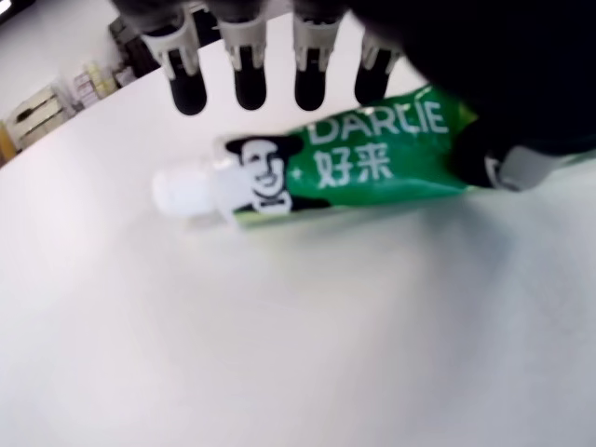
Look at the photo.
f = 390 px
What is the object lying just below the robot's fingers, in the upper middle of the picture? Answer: A tube of toothpaste
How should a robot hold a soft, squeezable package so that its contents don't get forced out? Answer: Grip it gently, with just enough force to keep it from slipping.
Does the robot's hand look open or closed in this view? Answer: It looks open, with its four fingers extended and spread apart from the thumb.
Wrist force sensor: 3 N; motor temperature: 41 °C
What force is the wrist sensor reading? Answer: 3 N
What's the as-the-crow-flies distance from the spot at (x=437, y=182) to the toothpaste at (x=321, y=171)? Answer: 1.6 inches
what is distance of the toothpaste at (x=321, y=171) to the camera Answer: 5.1 inches
